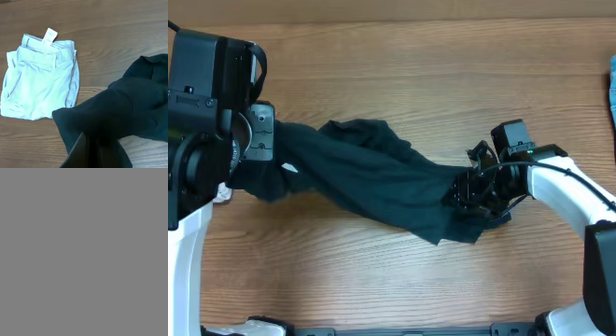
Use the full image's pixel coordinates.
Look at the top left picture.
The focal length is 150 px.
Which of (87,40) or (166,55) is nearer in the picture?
(166,55)

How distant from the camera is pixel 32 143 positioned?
52.2cm

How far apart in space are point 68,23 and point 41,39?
0.381ft

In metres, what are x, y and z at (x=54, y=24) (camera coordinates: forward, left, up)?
(0.581, 0.110, 0.225)

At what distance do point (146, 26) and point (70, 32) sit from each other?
10.38 inches

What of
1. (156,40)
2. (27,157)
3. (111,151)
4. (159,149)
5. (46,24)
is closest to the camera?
(111,151)

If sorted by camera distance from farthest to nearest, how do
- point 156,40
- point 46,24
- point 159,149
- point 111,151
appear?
point 46,24 → point 156,40 → point 159,149 → point 111,151

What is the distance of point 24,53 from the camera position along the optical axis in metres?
0.532

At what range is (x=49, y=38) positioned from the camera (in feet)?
1.794

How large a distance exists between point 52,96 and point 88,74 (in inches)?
5.39

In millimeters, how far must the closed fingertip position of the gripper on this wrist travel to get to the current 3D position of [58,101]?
390

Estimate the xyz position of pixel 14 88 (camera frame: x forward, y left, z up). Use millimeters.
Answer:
(516, 230, -13)

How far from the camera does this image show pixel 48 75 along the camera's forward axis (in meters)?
0.504

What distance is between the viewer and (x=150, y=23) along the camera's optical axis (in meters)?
0.480

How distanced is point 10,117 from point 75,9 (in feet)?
1.515

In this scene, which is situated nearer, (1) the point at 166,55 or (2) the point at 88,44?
(1) the point at 166,55

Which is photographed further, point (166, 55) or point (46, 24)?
point (46, 24)

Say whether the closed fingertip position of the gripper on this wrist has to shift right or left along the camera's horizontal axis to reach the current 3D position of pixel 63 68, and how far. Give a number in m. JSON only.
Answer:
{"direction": "left", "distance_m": 0.070}

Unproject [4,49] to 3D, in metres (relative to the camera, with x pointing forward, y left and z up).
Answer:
(0.627, 0.317, 0.140)

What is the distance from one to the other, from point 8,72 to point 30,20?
0.226 meters

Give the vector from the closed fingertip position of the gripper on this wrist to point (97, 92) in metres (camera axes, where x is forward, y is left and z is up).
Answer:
(0.392, -0.038, 0.006)

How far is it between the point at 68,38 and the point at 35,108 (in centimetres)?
27.1

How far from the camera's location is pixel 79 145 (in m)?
0.072

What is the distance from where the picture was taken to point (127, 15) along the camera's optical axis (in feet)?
1.661

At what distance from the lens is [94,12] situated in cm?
54.3

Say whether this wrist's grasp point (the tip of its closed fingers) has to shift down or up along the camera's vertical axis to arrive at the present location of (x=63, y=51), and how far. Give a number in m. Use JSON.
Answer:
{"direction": "up", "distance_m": 0.142}

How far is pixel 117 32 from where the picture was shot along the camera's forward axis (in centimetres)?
50.6
